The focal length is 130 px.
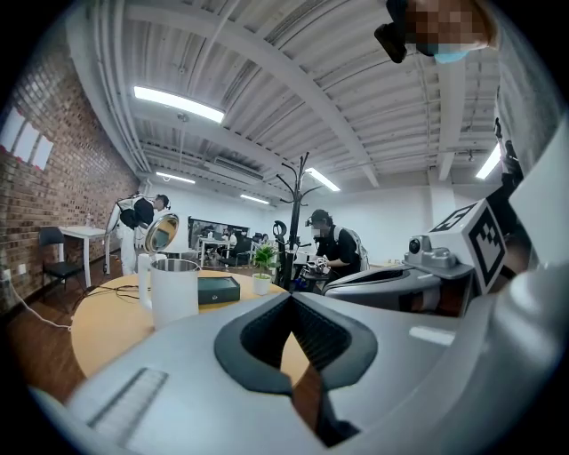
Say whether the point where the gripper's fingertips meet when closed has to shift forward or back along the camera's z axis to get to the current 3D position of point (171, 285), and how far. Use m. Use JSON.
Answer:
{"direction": "forward", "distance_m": 0.131}

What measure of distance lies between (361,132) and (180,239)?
109.32 inches

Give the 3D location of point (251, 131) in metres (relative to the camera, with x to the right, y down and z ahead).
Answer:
(-0.692, -1.834, 2.210)

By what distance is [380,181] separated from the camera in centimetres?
307.7

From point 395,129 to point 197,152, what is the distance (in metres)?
4.331

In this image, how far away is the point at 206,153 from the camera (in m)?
2.899

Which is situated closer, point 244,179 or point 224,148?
point 224,148

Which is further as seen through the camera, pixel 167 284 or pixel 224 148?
pixel 224 148

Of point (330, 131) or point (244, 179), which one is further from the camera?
point (244, 179)

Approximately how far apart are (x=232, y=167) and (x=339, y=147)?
252.8 cm

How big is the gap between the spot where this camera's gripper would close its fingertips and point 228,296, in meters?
0.582

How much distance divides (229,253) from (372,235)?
3.931 m

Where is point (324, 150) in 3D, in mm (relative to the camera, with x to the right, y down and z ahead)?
(806, -1631, 2599)

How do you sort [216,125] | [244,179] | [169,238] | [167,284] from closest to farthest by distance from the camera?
1. [167,284]
2. [169,238]
3. [216,125]
4. [244,179]

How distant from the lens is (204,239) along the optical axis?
11.207ft

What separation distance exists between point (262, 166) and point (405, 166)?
368.4 cm

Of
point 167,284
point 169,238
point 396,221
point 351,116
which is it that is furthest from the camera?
point 396,221

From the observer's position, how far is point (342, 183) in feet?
12.654

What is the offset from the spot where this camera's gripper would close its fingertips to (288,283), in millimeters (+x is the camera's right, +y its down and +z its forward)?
(1, 384, 862)

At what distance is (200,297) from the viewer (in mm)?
462

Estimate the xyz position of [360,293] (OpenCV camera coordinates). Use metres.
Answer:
(0.062, 0.057, 0.099)

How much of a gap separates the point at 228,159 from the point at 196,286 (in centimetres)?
345.6

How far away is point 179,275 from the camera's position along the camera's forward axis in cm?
25.7

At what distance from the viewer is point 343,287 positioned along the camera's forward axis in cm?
11.6

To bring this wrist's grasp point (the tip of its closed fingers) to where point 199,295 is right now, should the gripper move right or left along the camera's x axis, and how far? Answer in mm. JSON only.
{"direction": "left", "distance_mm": 369}

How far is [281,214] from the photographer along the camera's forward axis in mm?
5018

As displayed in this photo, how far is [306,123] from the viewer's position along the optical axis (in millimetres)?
1927
